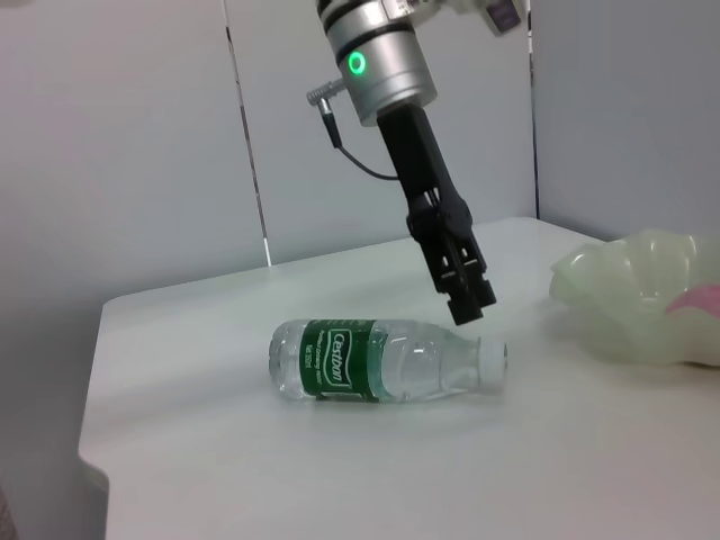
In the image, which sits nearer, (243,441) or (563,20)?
(243,441)

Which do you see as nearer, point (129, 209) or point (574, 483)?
point (574, 483)

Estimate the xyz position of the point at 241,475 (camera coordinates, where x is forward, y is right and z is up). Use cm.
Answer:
(44.7, -8.2, -13.3)

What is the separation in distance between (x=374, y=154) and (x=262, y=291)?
0.851ft

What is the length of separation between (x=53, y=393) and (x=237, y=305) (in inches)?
12.43

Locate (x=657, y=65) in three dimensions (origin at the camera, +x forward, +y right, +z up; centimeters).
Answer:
(71.1, 29.9, 21.3)

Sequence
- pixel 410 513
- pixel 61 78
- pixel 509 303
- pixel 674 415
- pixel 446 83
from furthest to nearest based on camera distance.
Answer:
pixel 446 83 → pixel 61 78 → pixel 509 303 → pixel 674 415 → pixel 410 513

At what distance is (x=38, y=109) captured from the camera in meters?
0.813

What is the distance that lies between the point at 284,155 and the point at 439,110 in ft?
0.736

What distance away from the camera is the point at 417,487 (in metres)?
0.411

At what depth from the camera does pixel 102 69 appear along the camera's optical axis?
32.31 inches

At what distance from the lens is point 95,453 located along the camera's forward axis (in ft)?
1.623

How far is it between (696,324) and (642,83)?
371 mm

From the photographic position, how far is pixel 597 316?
507 millimetres

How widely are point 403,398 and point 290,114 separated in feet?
1.658

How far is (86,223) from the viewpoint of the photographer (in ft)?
2.819

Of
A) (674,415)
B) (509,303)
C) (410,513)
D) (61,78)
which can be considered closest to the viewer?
(410,513)

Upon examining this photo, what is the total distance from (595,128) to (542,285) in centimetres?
24.3

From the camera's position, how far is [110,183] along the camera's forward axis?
0.856 m

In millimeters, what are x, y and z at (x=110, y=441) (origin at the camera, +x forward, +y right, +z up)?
(511, -191, -126)

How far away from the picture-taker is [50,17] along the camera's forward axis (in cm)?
79.1

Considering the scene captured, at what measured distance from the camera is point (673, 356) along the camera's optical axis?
0.504 m
